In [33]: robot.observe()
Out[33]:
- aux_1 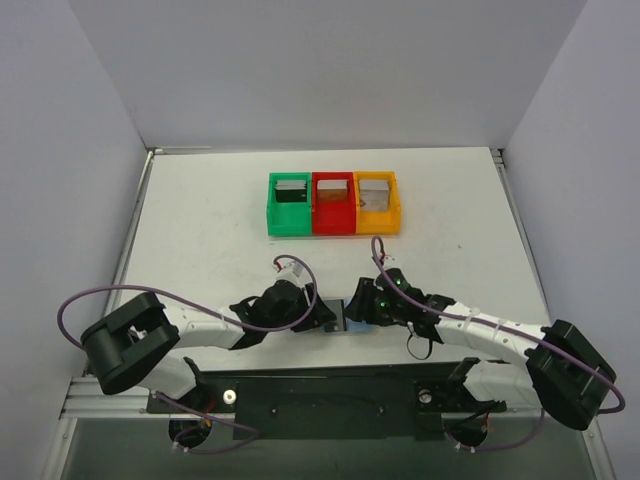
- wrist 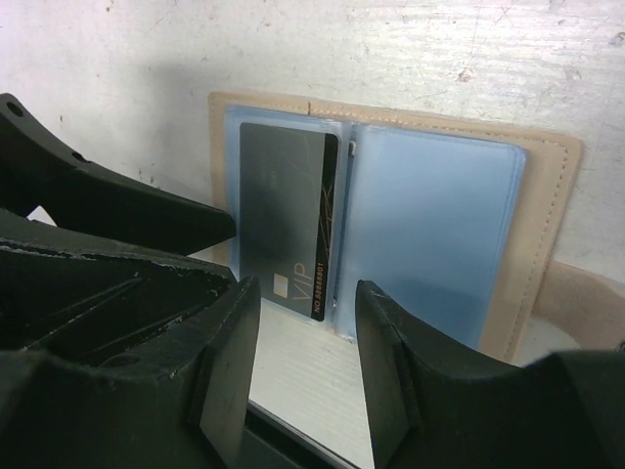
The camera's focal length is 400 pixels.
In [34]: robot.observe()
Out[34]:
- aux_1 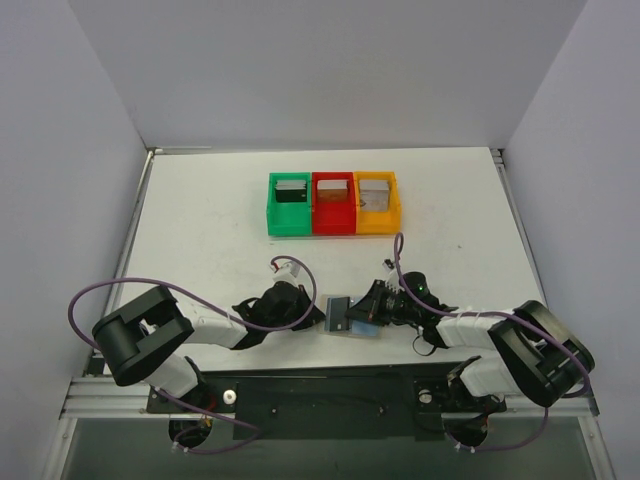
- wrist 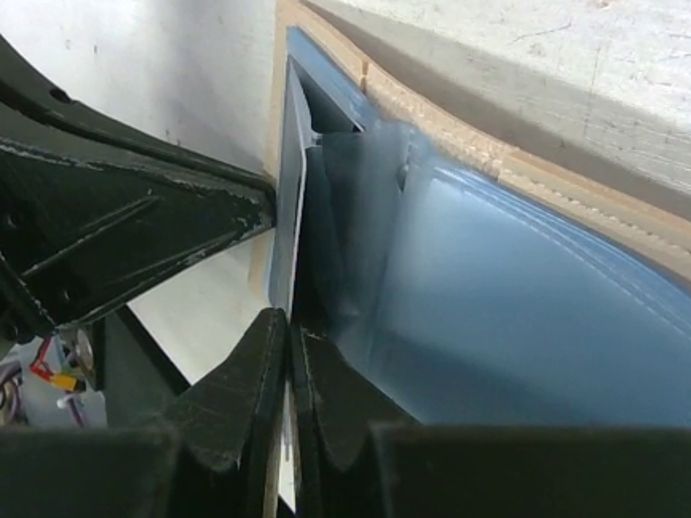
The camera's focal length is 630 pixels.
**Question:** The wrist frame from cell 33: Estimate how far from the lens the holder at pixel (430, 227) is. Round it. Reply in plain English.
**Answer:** It's 15cm away.

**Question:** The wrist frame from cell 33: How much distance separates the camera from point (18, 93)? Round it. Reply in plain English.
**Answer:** 32cm.

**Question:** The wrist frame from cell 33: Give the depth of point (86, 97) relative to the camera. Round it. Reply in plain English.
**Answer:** 27cm, roughly.

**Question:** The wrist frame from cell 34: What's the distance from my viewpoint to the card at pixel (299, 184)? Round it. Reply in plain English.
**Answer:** Around 16cm.

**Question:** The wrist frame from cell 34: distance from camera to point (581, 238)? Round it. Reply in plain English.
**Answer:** It's 11cm away.

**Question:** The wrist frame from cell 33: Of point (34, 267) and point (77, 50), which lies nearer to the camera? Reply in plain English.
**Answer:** It looks like point (34, 267) is nearer.

